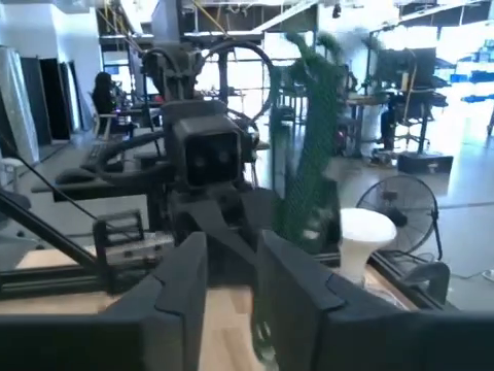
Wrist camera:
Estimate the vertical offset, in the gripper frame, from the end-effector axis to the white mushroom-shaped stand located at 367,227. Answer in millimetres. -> Go 150 mm down.
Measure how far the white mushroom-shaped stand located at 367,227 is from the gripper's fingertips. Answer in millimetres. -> 398 mm, roughly.
